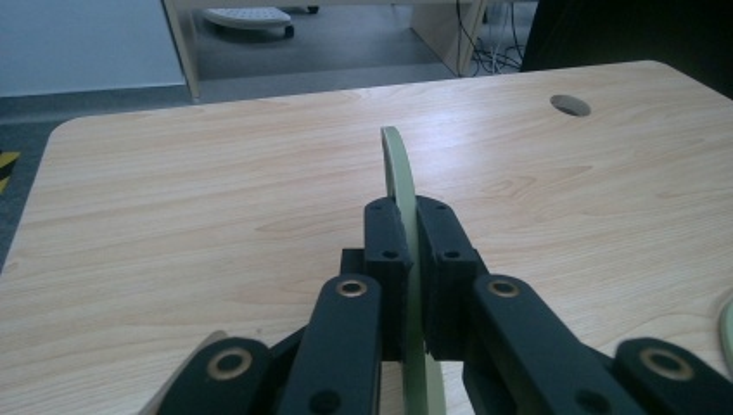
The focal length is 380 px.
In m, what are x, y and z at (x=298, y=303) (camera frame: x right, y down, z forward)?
(-0.045, 0.063, 0.245)

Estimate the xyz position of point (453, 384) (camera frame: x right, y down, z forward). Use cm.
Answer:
(5.1, 10.3, 21.7)

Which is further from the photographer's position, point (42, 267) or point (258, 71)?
point (258, 71)

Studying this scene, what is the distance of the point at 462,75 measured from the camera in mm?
1719

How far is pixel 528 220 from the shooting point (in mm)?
316

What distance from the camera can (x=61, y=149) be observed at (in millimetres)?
326

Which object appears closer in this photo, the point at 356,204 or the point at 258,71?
the point at 356,204

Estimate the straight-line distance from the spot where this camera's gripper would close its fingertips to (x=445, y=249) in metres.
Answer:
0.033

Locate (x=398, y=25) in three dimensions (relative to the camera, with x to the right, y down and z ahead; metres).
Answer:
(0.175, -1.015, 2.077)

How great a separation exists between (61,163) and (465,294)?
37.1 centimetres

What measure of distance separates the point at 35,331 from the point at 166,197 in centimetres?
11.8

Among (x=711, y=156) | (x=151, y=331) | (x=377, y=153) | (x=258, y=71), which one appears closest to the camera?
(x=151, y=331)

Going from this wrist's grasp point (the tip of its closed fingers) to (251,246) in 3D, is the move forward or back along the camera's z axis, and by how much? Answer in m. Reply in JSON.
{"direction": "forward", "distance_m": 0.160}

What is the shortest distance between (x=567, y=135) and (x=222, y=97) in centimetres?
133.2

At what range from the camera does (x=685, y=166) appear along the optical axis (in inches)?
15.37

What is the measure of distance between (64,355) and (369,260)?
0.229m

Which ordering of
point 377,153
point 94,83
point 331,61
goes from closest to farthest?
point 377,153
point 94,83
point 331,61

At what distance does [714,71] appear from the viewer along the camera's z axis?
1010 mm

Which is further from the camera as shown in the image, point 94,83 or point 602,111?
point 94,83

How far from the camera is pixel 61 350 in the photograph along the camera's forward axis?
213 millimetres

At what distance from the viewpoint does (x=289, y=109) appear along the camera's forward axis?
1.303 feet

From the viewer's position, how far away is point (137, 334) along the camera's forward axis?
223 millimetres

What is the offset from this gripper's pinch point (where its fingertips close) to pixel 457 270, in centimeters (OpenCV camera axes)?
(0.9, 0.6, -3.6)

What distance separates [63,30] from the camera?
3.879ft

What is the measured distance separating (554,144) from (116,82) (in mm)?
1496

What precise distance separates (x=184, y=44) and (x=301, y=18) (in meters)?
0.903

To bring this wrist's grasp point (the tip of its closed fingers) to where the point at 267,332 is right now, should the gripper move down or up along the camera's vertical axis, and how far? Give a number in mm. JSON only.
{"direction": "down", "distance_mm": 69}
